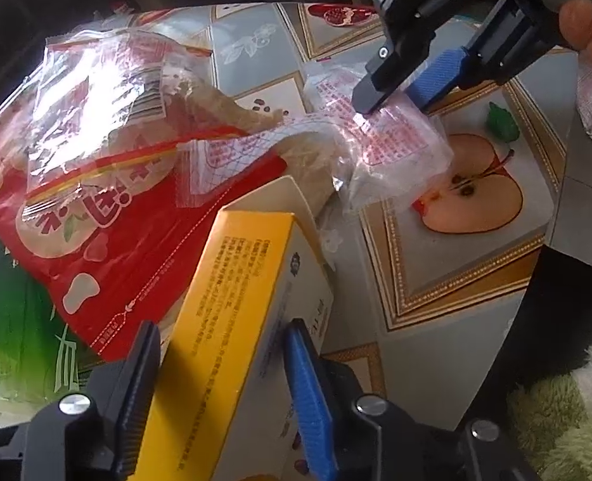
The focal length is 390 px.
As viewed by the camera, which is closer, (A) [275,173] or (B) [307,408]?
(B) [307,408]

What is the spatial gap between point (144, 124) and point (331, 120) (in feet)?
0.307

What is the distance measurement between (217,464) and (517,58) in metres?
0.234

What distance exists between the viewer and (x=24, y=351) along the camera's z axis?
6.08 inches

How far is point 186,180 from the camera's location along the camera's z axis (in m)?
0.184

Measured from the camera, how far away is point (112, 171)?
176 mm

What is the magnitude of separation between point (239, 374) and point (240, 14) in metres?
0.376

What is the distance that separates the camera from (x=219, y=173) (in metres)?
0.180

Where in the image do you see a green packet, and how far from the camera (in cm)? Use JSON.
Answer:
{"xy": [13, 338], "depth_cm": 15.5}

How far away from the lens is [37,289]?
175mm

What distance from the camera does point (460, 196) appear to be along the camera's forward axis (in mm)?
194

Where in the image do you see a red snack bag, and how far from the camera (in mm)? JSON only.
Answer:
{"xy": [102, 198], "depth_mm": 179}

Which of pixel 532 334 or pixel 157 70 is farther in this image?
pixel 157 70

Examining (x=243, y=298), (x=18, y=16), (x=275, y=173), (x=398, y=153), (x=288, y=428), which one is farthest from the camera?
(x=18, y=16)

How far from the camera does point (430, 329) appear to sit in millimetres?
166

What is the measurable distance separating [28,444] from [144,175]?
152 millimetres

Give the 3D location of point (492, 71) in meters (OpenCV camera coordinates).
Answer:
(0.117, -0.093, 0.189)

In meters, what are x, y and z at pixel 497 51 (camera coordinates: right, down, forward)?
(0.116, -0.100, 0.176)

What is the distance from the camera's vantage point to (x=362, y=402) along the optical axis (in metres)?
0.077
